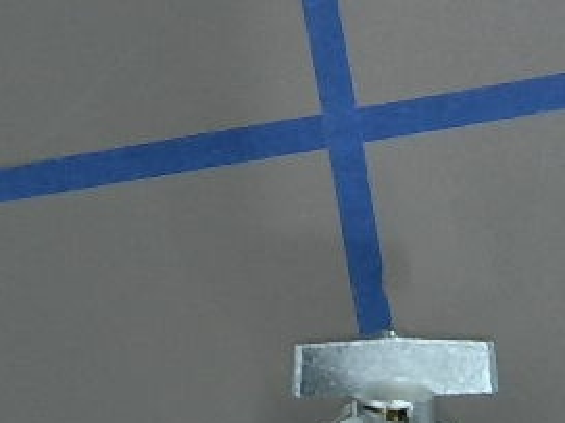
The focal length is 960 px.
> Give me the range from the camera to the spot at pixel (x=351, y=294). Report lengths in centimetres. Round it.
27
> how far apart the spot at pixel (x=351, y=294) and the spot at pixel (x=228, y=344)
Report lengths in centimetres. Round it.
4
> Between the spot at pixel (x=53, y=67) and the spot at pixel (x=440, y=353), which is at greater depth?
spot at pixel (x=53, y=67)
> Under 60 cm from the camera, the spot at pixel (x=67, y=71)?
yes
